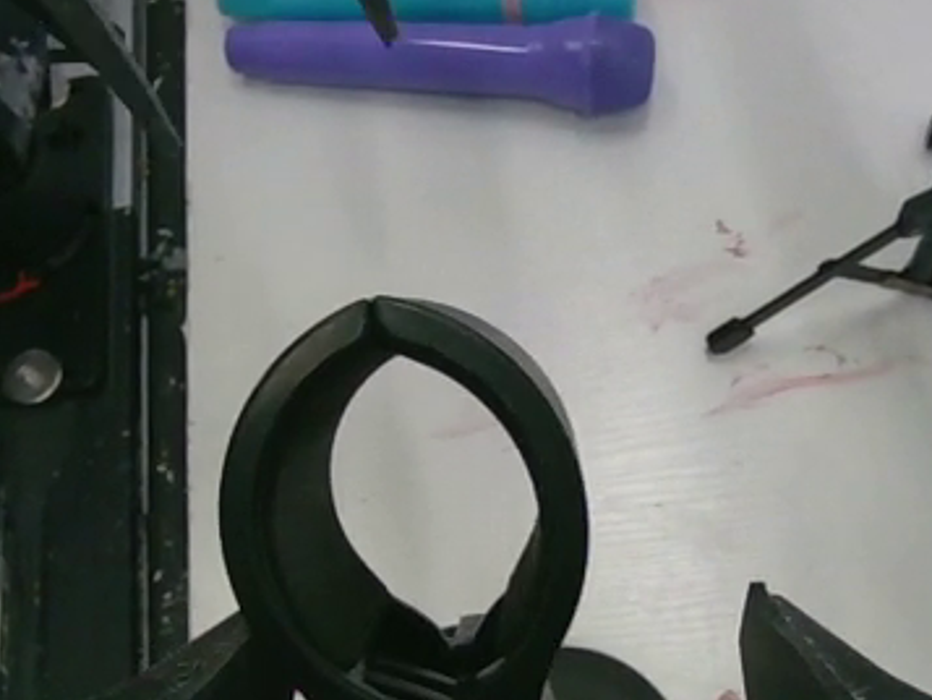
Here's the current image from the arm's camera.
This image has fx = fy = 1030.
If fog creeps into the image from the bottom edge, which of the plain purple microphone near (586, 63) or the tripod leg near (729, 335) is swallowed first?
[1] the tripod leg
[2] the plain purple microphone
1
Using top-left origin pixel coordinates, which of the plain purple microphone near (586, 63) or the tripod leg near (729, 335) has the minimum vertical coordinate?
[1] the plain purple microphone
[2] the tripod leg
1
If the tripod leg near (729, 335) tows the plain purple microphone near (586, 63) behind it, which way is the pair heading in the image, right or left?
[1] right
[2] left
1
